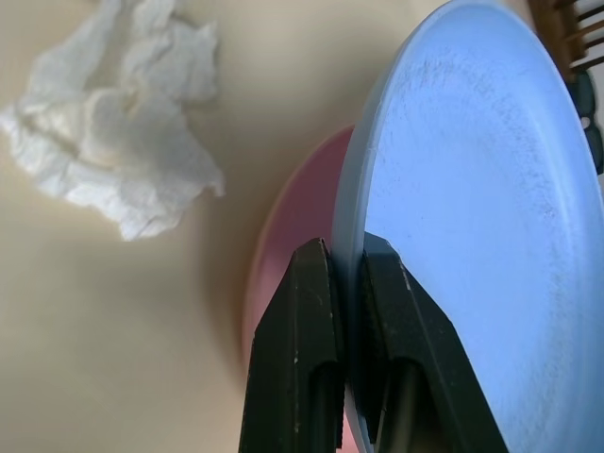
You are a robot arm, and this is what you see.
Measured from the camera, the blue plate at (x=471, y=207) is 158mm away.
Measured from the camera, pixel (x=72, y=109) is 128mm away.
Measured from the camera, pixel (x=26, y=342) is 115mm away.
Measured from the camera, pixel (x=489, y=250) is 163mm away.
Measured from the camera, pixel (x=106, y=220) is 133mm away.
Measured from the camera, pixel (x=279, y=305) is 68mm away.
